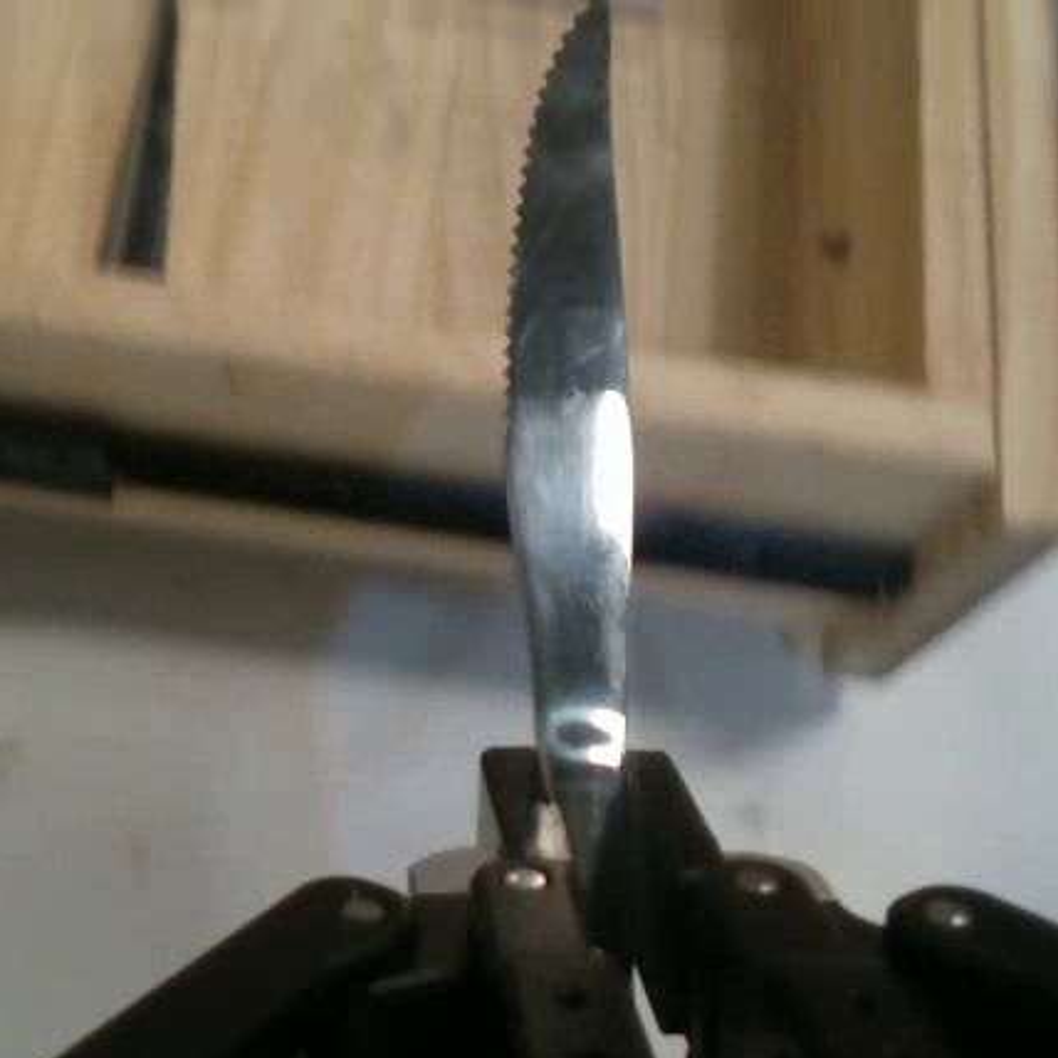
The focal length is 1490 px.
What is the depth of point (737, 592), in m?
0.373
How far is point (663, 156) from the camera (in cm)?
43.7
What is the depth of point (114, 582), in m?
0.414
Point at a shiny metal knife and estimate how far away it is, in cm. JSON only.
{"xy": [569, 426], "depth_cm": 17.5}
